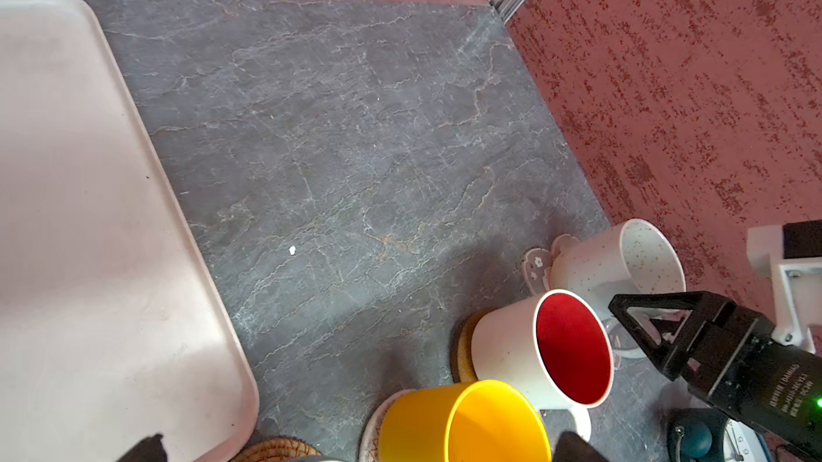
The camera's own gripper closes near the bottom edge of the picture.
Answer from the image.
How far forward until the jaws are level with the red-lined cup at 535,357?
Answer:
0.159 m
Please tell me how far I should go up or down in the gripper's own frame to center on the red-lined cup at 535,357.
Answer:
down 0.121 m
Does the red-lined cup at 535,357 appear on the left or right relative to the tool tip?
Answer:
right
